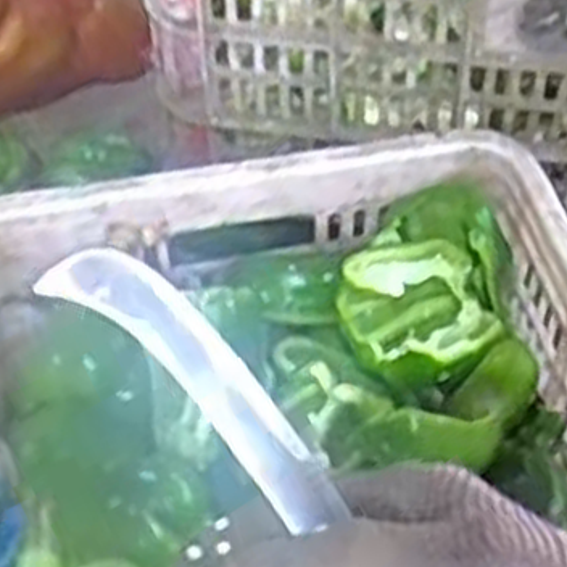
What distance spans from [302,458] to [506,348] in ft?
1.35

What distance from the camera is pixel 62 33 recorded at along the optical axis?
1046 mm

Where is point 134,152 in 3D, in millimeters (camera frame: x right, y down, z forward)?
(-121, -109, 1022)

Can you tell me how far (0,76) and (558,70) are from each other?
0.49 metres

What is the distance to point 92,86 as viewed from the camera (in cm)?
111.3

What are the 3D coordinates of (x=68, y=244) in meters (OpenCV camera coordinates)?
(-0.122, -0.023, 0.713)

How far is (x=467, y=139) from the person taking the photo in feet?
2.36

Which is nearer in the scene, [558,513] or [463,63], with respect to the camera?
[558,513]

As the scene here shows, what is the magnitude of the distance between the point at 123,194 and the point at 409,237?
0.18 meters

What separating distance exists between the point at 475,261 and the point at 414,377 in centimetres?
8.6

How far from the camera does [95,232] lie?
70.7 cm

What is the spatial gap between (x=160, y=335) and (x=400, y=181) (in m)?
0.41

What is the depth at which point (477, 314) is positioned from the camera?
2.333ft

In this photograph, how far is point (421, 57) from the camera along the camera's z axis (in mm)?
782

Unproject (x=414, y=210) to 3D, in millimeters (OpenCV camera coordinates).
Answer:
(82, -46, 749)

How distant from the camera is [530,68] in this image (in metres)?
0.78

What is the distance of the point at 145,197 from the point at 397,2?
7.97 inches

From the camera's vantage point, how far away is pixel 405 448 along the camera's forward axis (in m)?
0.60

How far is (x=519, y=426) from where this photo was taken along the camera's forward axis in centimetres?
70.8
